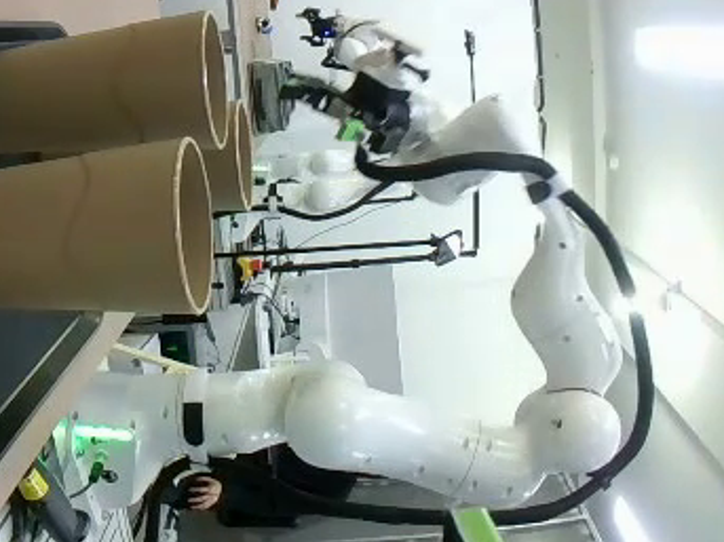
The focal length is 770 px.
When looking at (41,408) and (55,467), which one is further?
(55,467)

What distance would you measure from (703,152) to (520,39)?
4.721 ft

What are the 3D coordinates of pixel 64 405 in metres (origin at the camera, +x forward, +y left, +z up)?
(0.549, 0.226, -0.105)

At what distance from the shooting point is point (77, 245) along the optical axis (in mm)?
323

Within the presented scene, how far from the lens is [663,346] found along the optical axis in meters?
3.374

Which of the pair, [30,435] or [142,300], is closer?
[142,300]

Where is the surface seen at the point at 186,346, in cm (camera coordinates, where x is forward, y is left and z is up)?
(255.9, 59.5, -26.2)

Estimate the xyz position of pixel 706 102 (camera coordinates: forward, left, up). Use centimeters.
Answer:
(296.0, -146.4, 69.1)

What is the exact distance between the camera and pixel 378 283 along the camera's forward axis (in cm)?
259.1

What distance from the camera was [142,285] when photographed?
33.2cm

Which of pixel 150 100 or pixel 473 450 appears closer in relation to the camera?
pixel 150 100

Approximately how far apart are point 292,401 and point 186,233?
21.69 inches

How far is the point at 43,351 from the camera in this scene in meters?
0.523

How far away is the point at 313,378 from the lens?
91.6 centimetres

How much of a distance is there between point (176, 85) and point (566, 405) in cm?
68.5

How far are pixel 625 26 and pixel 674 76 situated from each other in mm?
623

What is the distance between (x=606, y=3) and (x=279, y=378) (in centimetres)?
369.2

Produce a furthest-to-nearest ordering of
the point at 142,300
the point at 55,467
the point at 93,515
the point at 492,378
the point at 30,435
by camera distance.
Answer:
the point at 492,378
the point at 93,515
the point at 55,467
the point at 30,435
the point at 142,300

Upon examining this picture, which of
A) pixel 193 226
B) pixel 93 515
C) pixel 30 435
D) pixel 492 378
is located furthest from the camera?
pixel 492 378

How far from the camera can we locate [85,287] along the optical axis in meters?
0.334

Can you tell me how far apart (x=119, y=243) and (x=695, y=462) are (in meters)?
3.202

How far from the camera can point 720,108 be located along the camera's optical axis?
285.5 cm

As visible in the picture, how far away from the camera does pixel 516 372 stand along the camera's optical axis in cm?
408.7
